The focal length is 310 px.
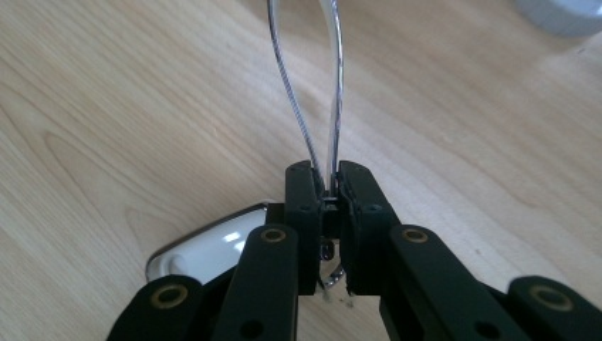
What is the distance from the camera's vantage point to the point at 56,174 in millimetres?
152

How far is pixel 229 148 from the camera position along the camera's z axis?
0.152 meters

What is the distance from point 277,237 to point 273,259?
10 mm

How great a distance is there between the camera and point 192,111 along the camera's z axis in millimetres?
154

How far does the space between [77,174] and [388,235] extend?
15.3 cm

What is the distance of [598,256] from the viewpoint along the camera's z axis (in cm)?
14.2

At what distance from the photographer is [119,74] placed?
15.8 cm

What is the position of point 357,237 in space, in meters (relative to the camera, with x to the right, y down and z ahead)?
(0.015, 0.018, 0.080)

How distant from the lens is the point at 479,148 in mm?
149

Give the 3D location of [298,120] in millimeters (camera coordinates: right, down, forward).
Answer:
(-1, -25, 153)

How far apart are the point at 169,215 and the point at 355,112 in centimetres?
10.3

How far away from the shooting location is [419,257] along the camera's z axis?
0.214 ft

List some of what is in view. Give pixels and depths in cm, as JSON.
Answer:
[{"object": "metal spoon", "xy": [334, 107], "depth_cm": 15.1}]

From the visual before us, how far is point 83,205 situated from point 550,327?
6.98 inches

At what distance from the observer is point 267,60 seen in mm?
157
